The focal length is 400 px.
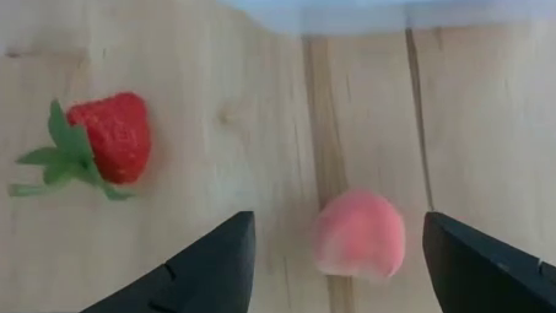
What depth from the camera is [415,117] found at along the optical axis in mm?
161

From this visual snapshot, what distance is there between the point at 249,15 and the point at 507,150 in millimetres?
121

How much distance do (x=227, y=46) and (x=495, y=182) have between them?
12.4 cm

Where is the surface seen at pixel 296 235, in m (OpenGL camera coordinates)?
(0.008, -0.031, -0.158)

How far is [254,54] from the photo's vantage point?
16.8 cm

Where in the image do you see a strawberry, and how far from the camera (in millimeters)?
(106,141), 141 millimeters

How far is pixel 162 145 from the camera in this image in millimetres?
165

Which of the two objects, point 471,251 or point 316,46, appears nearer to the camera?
point 471,251

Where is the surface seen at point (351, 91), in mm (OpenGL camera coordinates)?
(31, 27, -164)

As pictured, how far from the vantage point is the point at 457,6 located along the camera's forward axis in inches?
6.33

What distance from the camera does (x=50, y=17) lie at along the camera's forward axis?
0.572ft

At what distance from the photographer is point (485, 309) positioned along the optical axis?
75 millimetres

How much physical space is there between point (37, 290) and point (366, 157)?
0.138 metres

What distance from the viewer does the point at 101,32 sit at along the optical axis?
17.2cm

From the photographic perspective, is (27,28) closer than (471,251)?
No

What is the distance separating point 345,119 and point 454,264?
8.6 cm

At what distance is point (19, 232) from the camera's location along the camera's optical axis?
0.164 m

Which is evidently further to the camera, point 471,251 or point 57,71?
point 57,71
